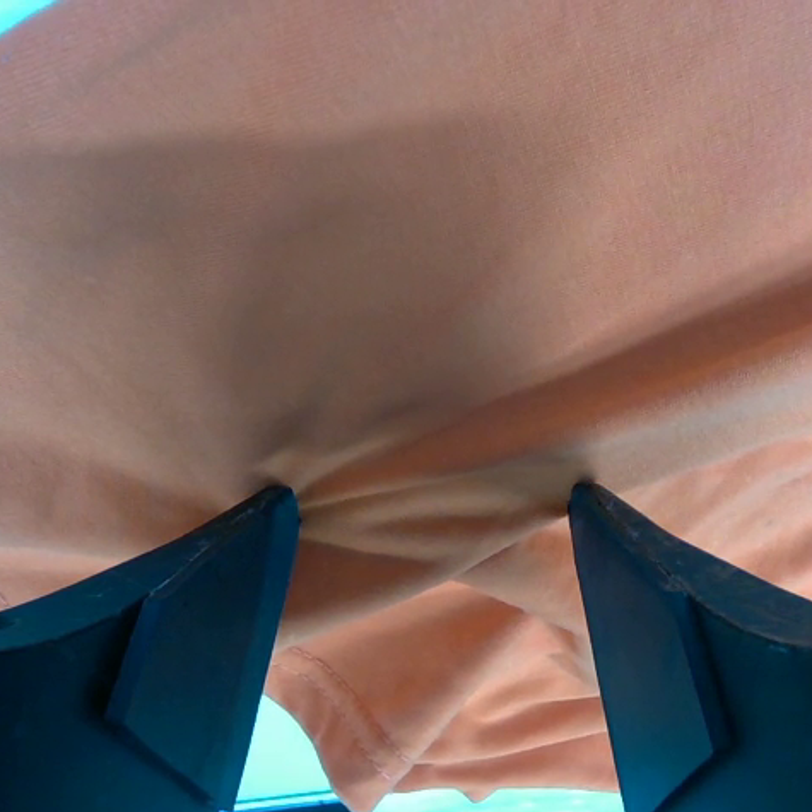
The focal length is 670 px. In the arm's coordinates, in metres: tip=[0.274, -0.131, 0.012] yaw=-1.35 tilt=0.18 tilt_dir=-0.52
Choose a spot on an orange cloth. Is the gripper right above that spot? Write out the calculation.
Orange cloth: pixel (424, 265)
Where the gripper would land: (428, 492)
Offset right in the image ~ 0.002 m
Offset up in the image ~ 0.055 m
Image right, in the arm's axes = (cos(yaw), sin(yaw)) = (cos(-1.35), sin(-1.35)) = (0.219, -0.976)
Image up, in the arm's axes = (-sin(yaw), cos(yaw)) = (0.976, 0.219)
Move = offset right * image right + offset up * image up = 0.002 * (0.219, -0.976) + 0.055 * (0.976, 0.219) = (0.054, 0.010) m
Target = tip + move = (0.274, -0.131) + (0.054, 0.010) = (0.328, -0.121) m
Length of the move = sqrt(0.054**2 + 0.010**2) = 0.055 m
Lined up (within 0.02 m)? 0.055 >= 0.02, so no
